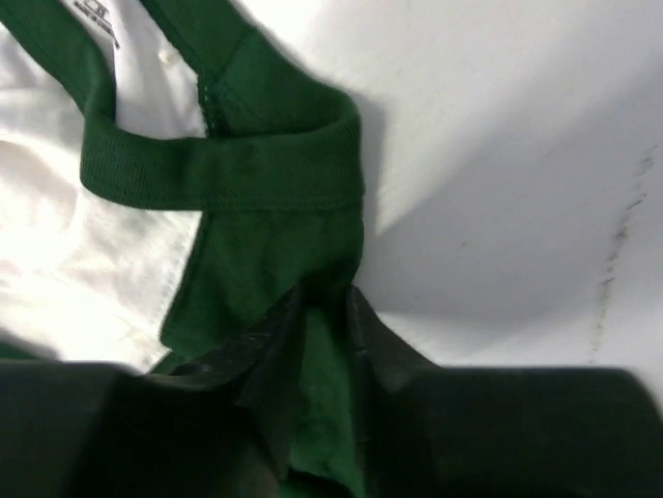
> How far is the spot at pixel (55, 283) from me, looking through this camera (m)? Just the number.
0.181
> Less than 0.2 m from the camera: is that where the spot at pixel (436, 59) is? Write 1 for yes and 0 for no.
1
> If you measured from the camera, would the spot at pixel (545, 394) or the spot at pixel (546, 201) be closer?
spot at pixel (545, 394)
